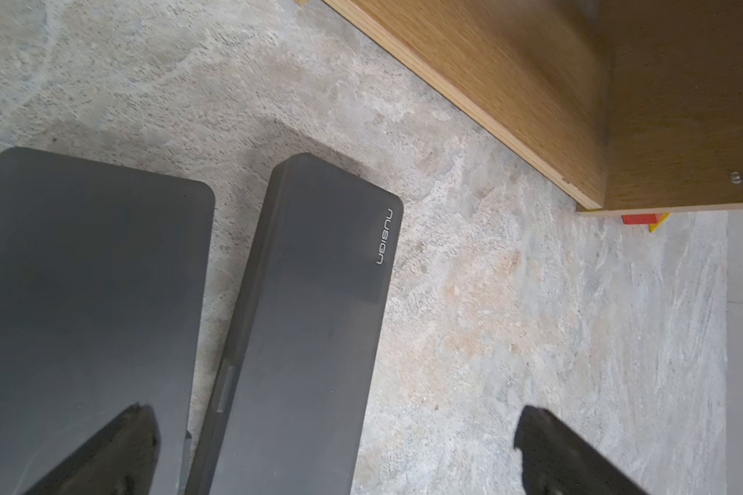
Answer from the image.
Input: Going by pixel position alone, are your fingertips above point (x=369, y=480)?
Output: Yes.
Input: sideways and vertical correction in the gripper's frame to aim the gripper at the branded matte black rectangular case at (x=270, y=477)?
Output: 2.8 cm to the left, 8.1 cm down.
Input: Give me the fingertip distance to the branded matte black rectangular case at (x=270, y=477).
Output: 9.2 cm.
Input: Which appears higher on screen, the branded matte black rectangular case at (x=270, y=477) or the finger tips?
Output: The finger tips.
